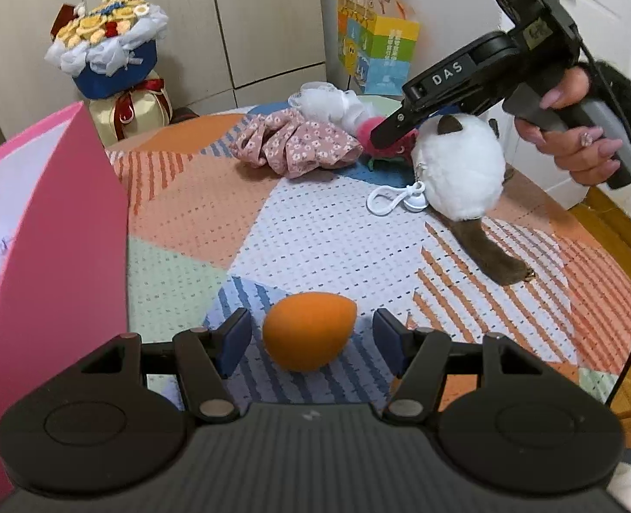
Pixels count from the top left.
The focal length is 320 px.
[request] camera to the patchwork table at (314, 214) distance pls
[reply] The depth is 24.1 cm.
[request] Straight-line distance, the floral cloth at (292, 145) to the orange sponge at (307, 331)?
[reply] Roughly 14.4 cm in a straight line.
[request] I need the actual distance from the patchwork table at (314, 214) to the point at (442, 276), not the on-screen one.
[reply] 10.3 cm or so.
